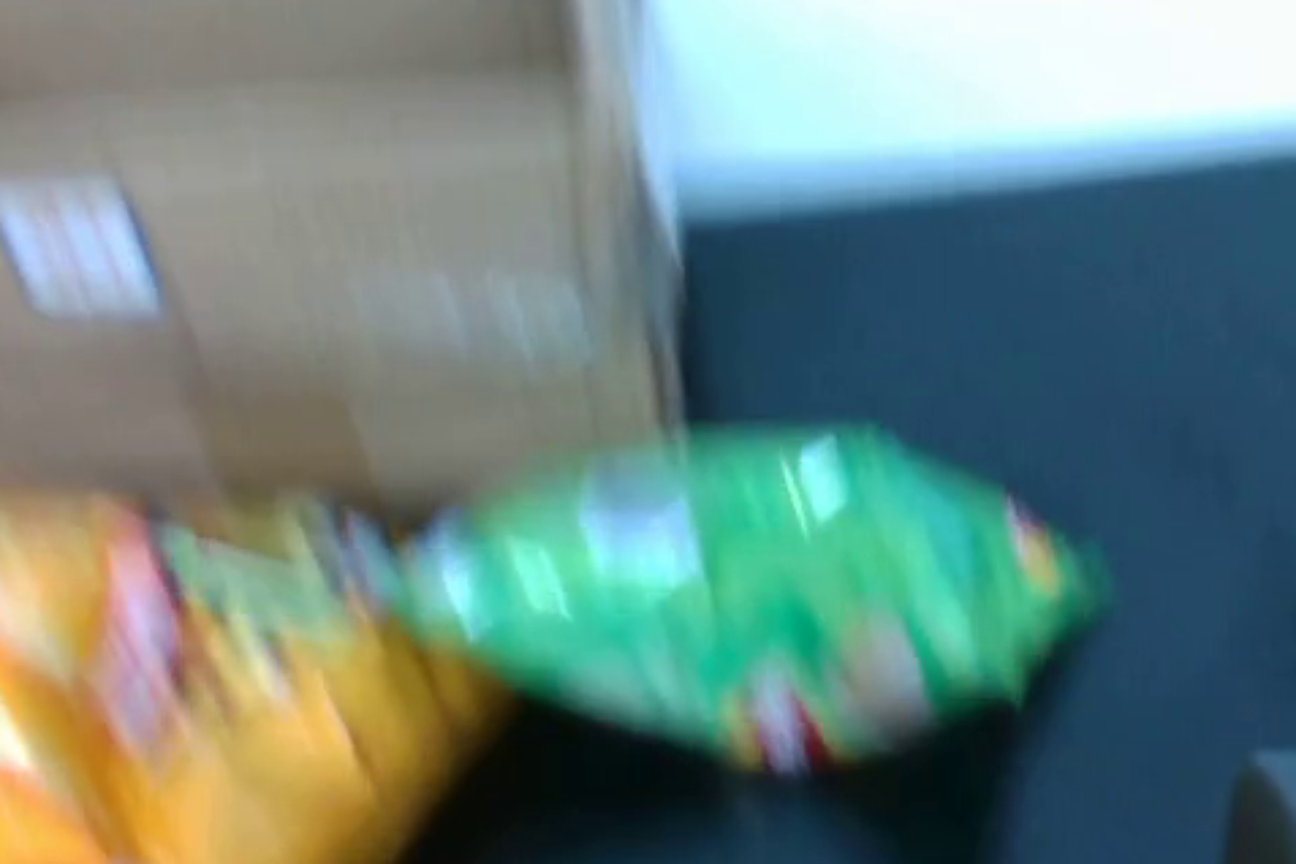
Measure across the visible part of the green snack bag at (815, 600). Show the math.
Physical size: about 21.5 cm
Edges: (395, 608), (1099, 595)
Size in pixels = sqrt((1099 - 395)^2 + (608 - 595)^2) = 704 px
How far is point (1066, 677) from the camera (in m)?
0.488
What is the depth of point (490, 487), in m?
0.510
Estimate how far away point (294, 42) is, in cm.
63.3
